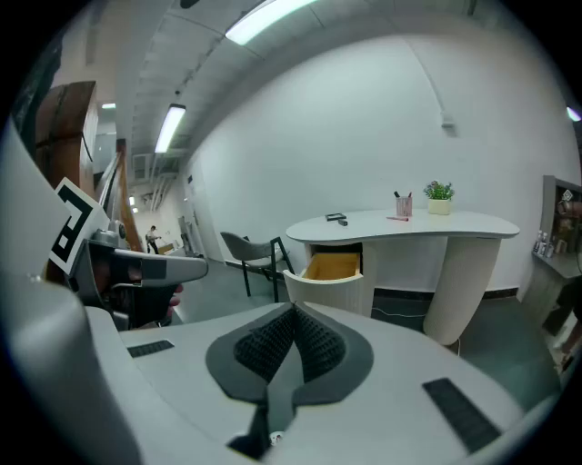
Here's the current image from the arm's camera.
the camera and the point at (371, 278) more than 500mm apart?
yes
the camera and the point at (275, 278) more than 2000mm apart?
no
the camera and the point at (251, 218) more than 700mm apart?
yes
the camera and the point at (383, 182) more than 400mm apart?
yes
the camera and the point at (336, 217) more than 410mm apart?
yes
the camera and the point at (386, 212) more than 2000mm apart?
no
